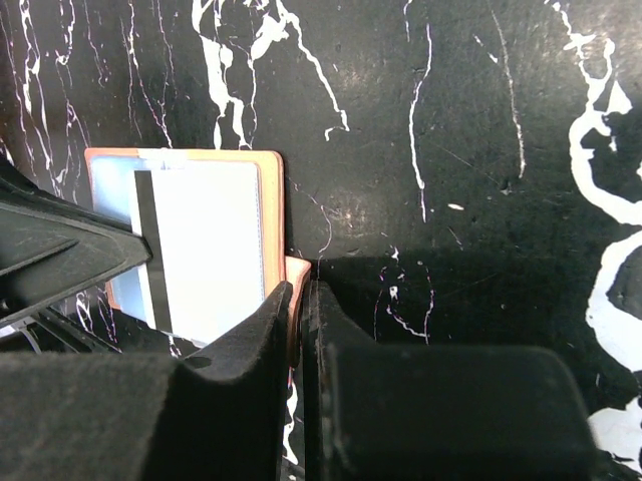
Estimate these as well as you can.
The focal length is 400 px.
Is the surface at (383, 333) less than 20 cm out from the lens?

yes

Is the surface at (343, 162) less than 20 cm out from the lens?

yes

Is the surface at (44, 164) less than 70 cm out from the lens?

yes

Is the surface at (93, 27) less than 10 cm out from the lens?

no

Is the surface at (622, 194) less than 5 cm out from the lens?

no

